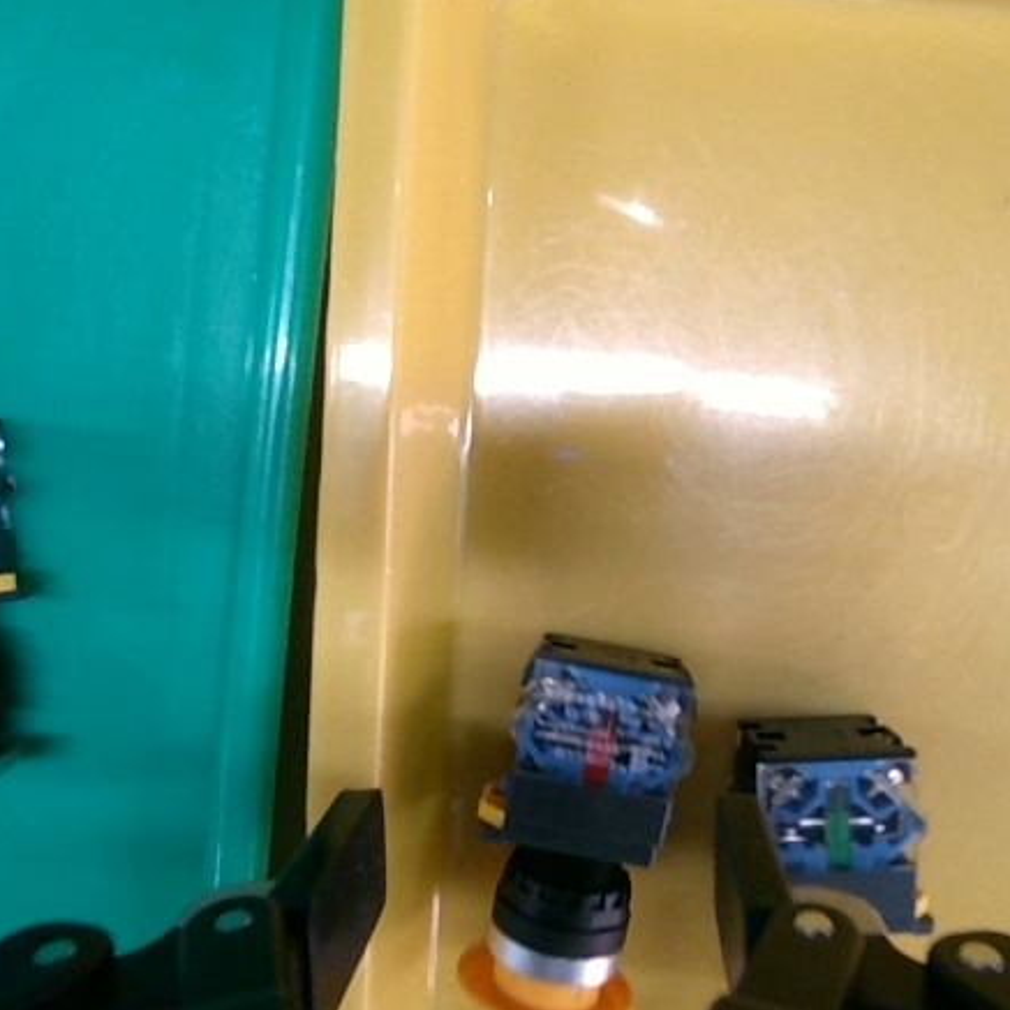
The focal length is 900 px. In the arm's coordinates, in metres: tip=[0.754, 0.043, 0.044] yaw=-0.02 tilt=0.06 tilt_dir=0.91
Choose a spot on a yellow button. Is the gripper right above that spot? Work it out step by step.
Yellow button: pixel (574, 849)
Spot straight below the gripper: (556, 805)
Offset right in the image ~ 0.003 m
Offset up in the image ~ -0.009 m
Image right, in the arm's axes = (cos(yaw), sin(yaw)) = (cos(-0.02), sin(-0.02)) = (1.000, -0.020)
Image up, in the arm's axes = (-sin(yaw), cos(yaw)) = (0.020, 1.000)
Move = offset right * image right + offset up * image up = 0.003 * (1.000, -0.020) + (-0.009) * (0.020, 1.000) = (0.003, -0.009) m
Target = tip + move = (0.754, 0.043) + (0.003, -0.009) = (0.757, 0.034) m
Distance to move = sqrt(0.003**2 + (-0.009)**2) = 0.009 m
Lined up (within 0.02 m)? 0.009 < 0.02, so yes
